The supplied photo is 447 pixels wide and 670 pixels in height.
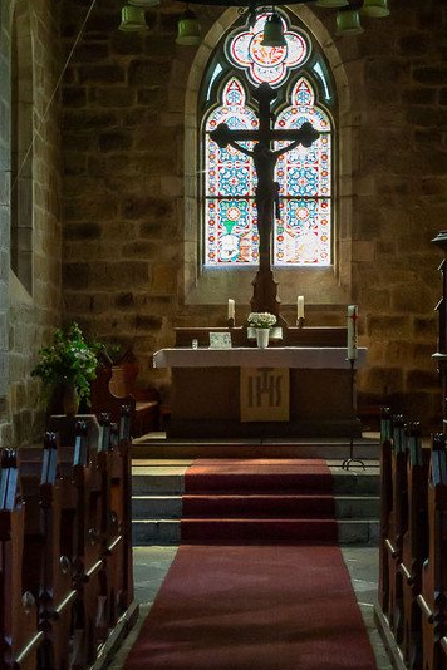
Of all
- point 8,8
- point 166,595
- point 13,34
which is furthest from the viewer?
point 13,34

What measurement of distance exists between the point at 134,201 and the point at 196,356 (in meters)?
2.57

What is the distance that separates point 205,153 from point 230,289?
1274 millimetres

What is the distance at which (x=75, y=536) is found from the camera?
3.61 m

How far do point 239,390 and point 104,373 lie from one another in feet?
3.97

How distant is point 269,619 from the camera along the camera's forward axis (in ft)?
15.3

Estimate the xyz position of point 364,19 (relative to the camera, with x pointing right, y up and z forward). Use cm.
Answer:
(126, 283, 1047)

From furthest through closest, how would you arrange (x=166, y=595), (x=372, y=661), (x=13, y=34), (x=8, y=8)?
(x=13, y=34) → (x=8, y=8) → (x=166, y=595) → (x=372, y=661)

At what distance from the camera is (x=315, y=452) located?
7.85m

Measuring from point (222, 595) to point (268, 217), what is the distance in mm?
5101

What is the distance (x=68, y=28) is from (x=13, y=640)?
8.50 metres

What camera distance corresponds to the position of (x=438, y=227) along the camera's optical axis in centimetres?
1032

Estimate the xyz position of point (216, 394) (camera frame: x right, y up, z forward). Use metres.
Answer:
(-0.05, -0.43, 8.71)

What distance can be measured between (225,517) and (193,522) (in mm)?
222

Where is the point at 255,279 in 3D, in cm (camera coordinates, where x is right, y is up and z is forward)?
(27, 46, 985)

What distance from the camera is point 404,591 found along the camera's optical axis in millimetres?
3802

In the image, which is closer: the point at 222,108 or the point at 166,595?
the point at 166,595

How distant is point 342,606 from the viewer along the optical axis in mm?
4869

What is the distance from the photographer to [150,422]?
9934mm

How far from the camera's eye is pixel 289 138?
947cm

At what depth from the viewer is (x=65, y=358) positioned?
8817 mm

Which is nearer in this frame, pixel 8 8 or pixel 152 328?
pixel 8 8
